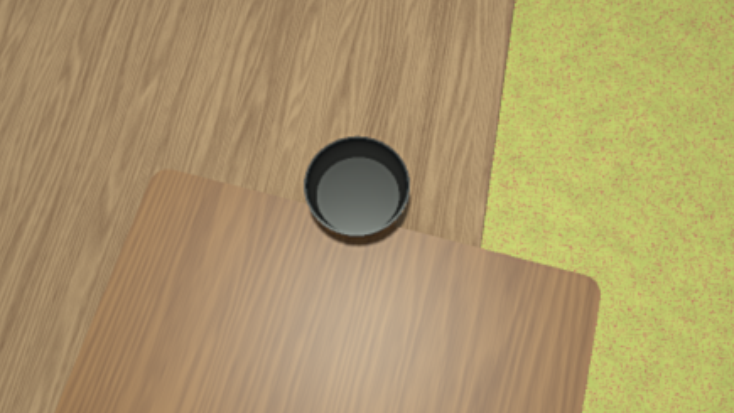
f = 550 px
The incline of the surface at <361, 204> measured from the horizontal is 0 degrees.
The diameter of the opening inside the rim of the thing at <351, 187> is 8.4 centimeters.
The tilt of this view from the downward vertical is 20 degrees.
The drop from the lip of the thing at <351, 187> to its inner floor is 2.4 centimeters.
